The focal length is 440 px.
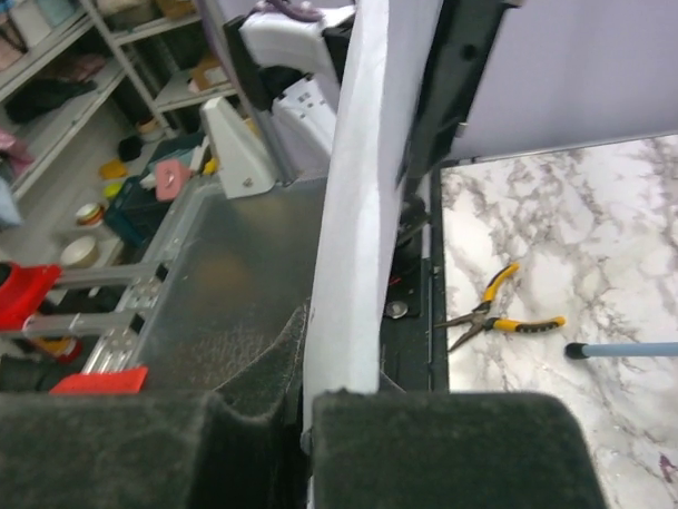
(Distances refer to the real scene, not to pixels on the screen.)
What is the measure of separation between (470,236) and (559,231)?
13.0cm

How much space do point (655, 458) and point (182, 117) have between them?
2.843m

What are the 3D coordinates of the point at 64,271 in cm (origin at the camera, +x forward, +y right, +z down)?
(94.5, -60.1, 3.7)

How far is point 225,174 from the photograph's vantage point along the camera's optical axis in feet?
3.016

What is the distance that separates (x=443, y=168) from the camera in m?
0.827

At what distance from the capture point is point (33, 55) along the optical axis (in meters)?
1.984

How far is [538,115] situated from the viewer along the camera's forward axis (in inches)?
30.44

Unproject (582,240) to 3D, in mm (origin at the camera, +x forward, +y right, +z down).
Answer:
(631, 355, -21)

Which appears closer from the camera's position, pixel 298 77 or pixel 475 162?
pixel 298 77

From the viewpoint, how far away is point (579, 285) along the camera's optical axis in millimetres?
585

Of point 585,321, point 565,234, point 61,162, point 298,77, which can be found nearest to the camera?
point 585,321

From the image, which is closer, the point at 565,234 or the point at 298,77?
the point at 298,77

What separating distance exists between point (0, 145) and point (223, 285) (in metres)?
1.561

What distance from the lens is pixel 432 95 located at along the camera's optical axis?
226 millimetres

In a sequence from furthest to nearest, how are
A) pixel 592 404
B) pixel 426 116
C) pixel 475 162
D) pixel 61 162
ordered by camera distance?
1. pixel 61 162
2. pixel 475 162
3. pixel 592 404
4. pixel 426 116

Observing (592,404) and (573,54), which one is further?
(573,54)

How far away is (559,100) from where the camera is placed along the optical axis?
747 millimetres

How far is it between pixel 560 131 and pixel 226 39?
599mm

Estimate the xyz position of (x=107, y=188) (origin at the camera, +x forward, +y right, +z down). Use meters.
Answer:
(2.580, -1.377, -0.391)

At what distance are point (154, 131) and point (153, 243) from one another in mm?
2351

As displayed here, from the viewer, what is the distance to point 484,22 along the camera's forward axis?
22.6cm

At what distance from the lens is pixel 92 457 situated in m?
0.030

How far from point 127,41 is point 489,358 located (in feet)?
8.047
